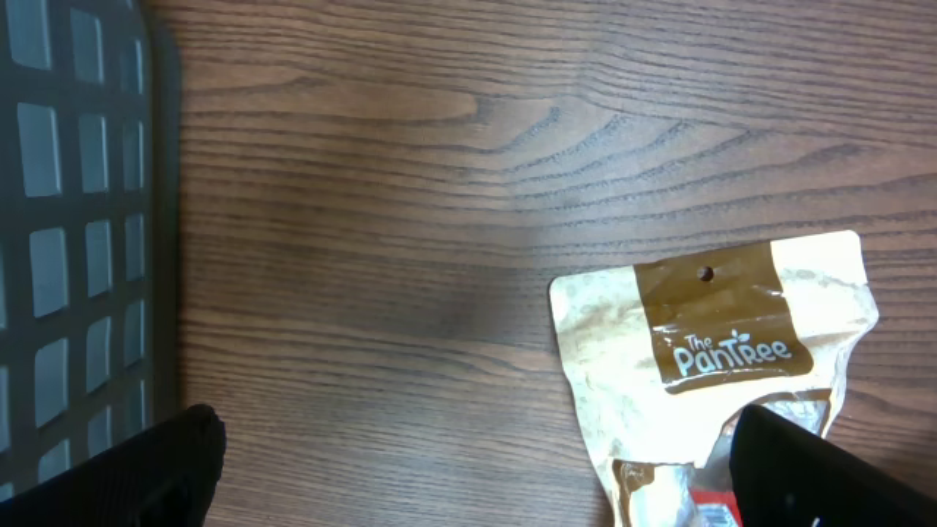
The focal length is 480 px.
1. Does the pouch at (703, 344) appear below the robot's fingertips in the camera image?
No.
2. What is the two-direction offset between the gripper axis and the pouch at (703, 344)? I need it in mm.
Move 124 mm right and 76 mm down.
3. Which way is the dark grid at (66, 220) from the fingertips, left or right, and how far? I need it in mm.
About 127 mm left.
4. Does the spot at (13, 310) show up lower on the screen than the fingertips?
No.
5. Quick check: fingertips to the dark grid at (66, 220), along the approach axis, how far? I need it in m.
0.068 m or so.
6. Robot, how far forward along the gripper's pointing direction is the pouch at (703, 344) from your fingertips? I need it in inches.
Close to 5.4 in.
